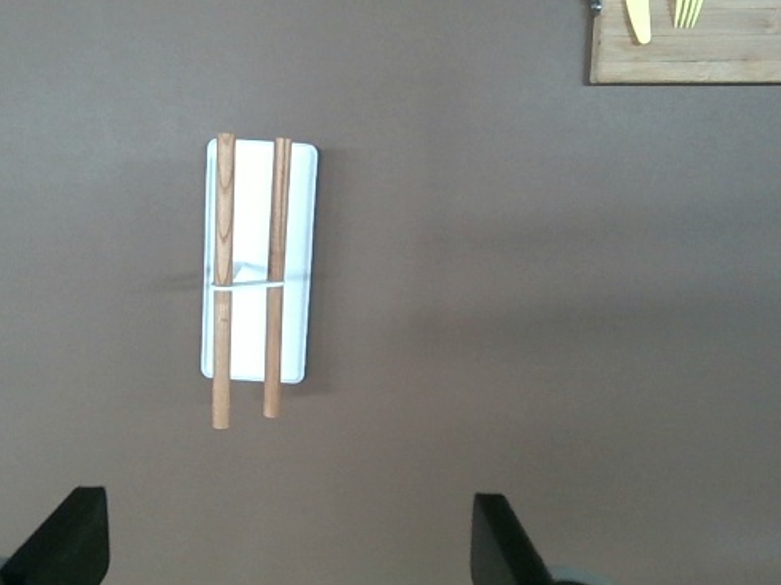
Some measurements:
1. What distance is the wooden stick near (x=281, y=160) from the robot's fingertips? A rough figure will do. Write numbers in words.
fifteen inches
